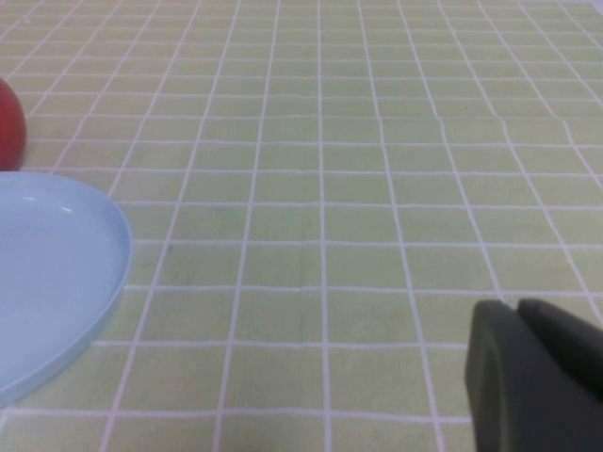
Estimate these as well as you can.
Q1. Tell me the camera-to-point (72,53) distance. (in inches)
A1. 21.8 inches

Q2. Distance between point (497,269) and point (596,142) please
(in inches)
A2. 6.8 inches

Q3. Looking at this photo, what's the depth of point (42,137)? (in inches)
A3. 17.3 inches

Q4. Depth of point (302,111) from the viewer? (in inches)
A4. 18.5 inches

